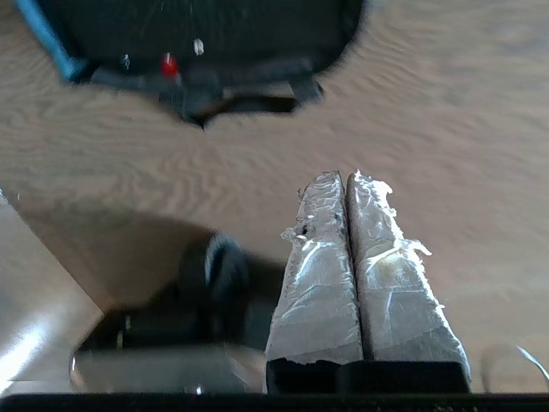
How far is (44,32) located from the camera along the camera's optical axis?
1.137 feet

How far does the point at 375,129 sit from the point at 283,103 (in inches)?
5.15

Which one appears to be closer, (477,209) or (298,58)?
(298,58)

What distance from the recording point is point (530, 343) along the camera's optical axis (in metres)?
0.699

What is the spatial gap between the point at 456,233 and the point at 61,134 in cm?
64.9

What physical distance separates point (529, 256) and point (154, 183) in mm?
636

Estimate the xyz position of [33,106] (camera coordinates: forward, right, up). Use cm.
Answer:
(58.8, -36.1, 15.0)

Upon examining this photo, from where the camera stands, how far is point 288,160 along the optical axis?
1.811ft

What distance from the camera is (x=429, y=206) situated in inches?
21.61

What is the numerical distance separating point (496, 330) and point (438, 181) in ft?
1.290

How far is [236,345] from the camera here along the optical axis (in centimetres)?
42.5

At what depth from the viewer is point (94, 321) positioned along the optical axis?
90.5 cm

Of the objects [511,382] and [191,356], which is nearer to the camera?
[191,356]

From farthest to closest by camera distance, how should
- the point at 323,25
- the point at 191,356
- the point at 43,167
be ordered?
the point at 43,167 > the point at 191,356 > the point at 323,25

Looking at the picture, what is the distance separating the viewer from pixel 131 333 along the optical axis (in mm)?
491

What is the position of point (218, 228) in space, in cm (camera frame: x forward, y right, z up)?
(66.1, -9.8, -3.9)

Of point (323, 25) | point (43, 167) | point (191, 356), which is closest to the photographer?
point (323, 25)

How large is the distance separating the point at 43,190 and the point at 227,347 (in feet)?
1.575

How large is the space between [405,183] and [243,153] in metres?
0.247

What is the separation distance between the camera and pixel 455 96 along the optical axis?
447mm

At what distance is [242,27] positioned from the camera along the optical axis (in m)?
0.322

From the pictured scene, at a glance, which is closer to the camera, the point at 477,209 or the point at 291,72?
the point at 291,72

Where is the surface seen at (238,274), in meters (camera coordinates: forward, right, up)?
(0.628, -0.059, -0.116)
